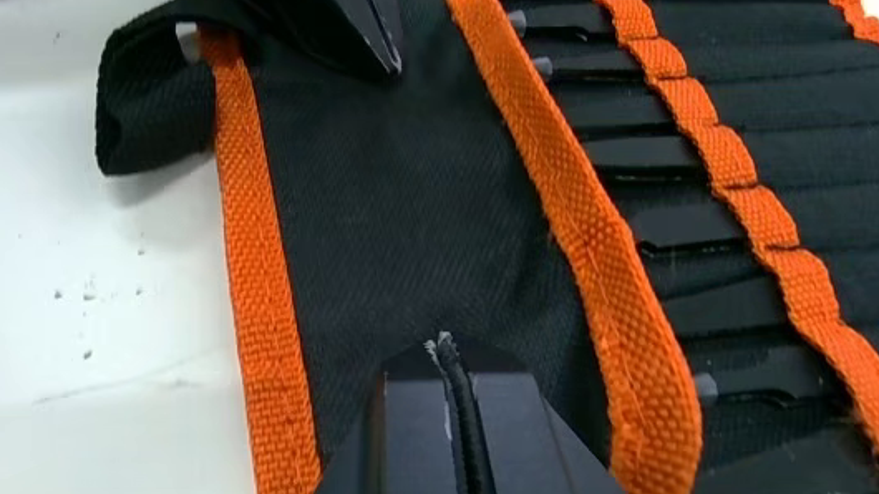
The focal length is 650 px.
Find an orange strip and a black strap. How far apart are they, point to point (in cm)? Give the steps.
Orange strip: pixel (813, 309), depth ≈ 11.1 cm
Black strap: pixel (153, 95), depth ≈ 12.7 cm
Gap in the image plane ≈ 12.6 cm
Depth gap = 12.7 - 11.1 = 1.6 cm
Straight-line distance = sqrt(gap in the image plane^2 + depth gap^2) = sqrt(12.6^2 + 1.6^2) = 12.7 cm
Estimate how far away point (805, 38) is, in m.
0.155
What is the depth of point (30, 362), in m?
0.115
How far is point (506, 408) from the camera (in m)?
0.072
